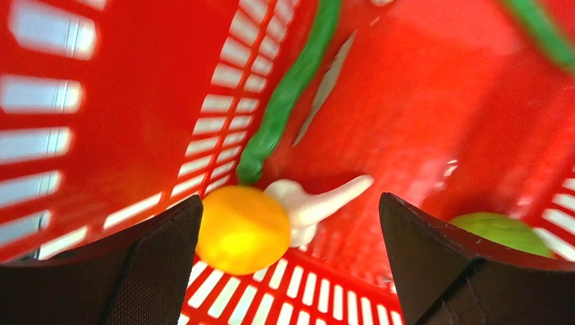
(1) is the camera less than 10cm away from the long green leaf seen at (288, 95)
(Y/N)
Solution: N
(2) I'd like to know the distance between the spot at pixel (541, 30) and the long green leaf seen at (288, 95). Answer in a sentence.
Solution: Taking depth into account, the spot at pixel (541, 30) and the long green leaf seen at (288, 95) are 20.2cm apart.
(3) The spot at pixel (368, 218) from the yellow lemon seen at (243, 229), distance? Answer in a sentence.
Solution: As the crow flies, the spot at pixel (368, 218) to the yellow lemon seen at (243, 229) is 12.2cm.
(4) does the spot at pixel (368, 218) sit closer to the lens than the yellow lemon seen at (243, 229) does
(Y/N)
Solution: N
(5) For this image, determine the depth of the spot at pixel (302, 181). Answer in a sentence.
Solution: In camera coordinates, the spot at pixel (302, 181) has a depth of 27.6cm.
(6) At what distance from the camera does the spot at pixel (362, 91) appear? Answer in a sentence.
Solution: The camera is separated from the spot at pixel (362, 91) by 25.4cm.
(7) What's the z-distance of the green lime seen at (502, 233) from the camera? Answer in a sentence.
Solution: The green lime seen at (502, 233) has a depth from the camera of 22.1cm.
